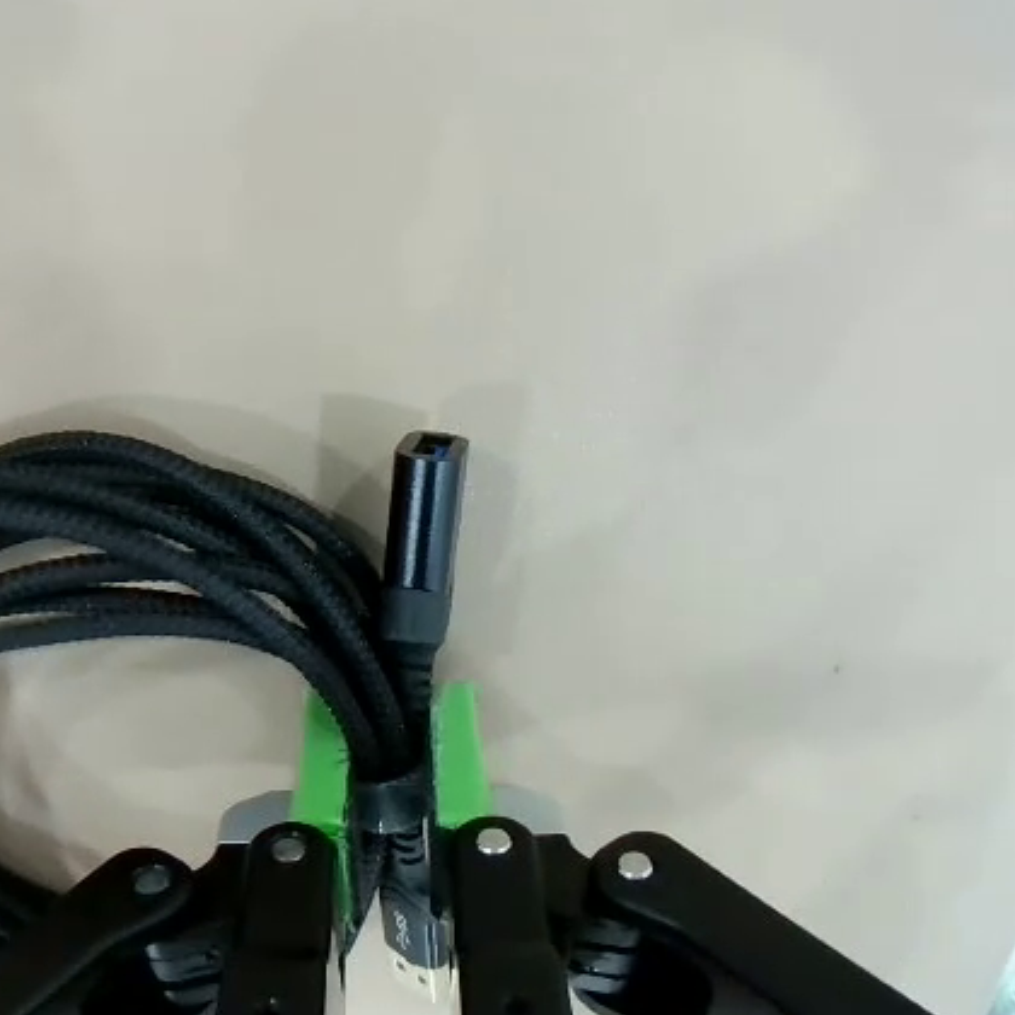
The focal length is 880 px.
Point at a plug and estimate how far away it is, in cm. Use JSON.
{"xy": [421, 503], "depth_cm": 13.1}
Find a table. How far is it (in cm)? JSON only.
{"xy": [781, 283], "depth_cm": 14.8}
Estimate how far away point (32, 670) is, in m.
0.150
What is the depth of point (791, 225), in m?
0.145
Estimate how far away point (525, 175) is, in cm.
13.7
